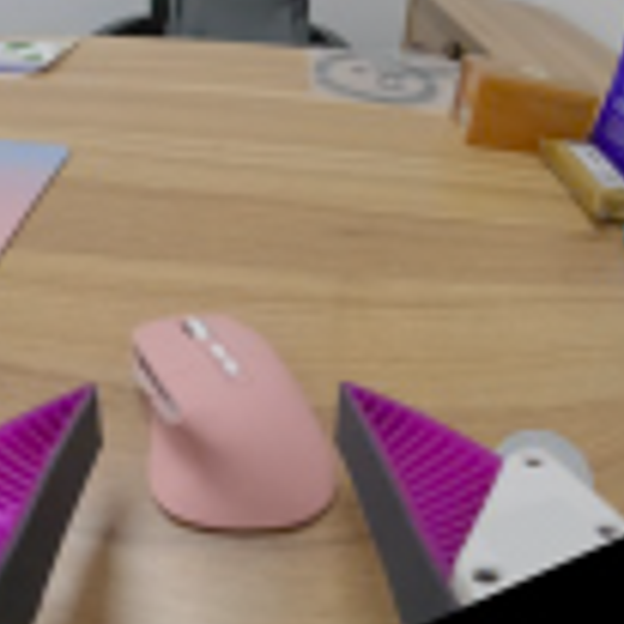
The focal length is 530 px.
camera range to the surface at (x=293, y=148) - 18 inches
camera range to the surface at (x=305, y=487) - 9 inches
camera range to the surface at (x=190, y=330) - 10 inches
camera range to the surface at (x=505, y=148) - 20 inches
